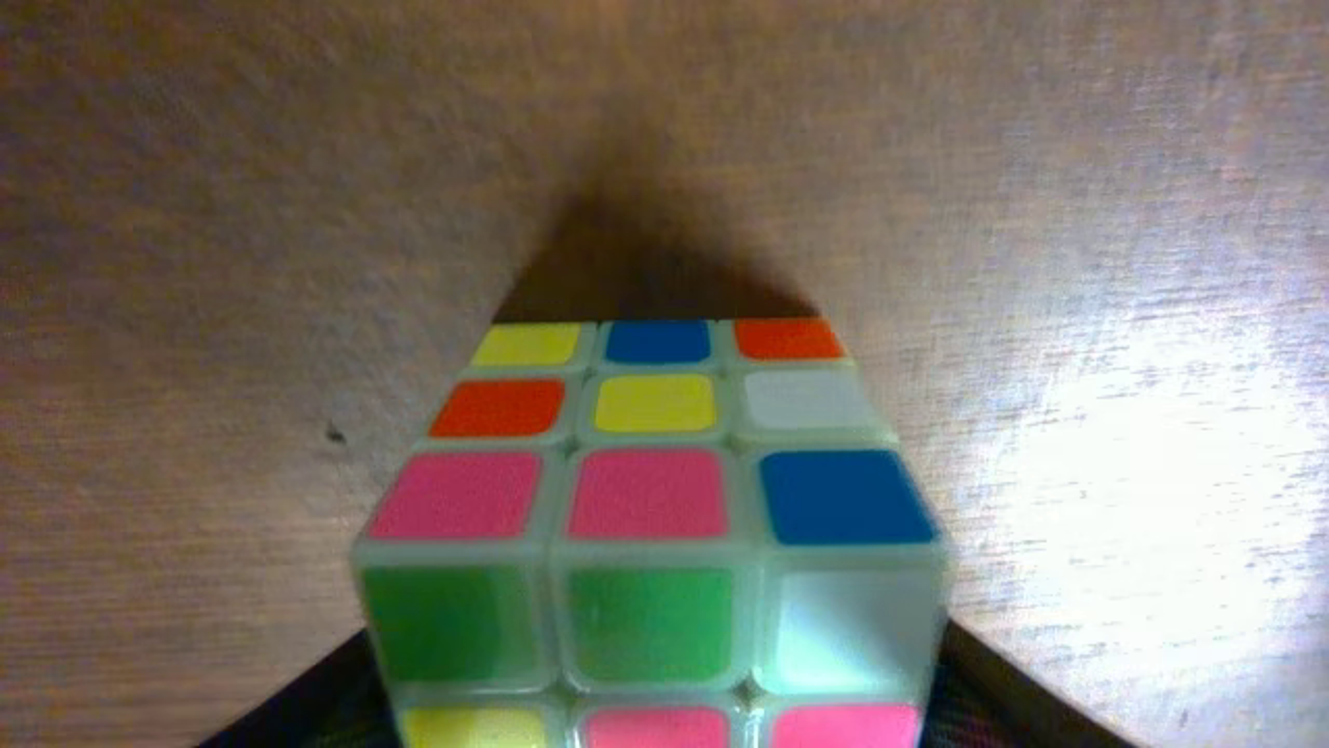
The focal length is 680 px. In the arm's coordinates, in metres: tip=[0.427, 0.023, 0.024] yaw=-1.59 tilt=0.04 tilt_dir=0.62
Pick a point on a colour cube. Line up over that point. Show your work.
Colour cube: at (648, 547)
Going straight down, the gripper lands at: (668, 481)
Error right in the image ≈ 0.000 m
Error up in the image ≈ 0.031 m, after correcting for the viewing angle (in raw pixels, the point is below the landing spot)
Image right, in the arm's axes = (cos(yaw), sin(yaw)) = (cos(-1.59), sin(-1.59)) = (-0.019, -1.000)
Image up, in the arm's axes = (-sin(yaw), cos(yaw)) = (1.000, -0.019)
Move = error right × image right + error up × image up = 0.000 × (-0.019, -1.000) + 0.031 × (1.000, -0.019) = (0.031, -0.001) m
New position = tip + move = (0.427, 0.023) + (0.031, -0.001) = (0.458, 0.022) m
Length of the move = √(0.031² + (-0.001)²) = 0.031 m
Lined up already (within 0.02 m)? 0.031 ≥ 0.02, so no
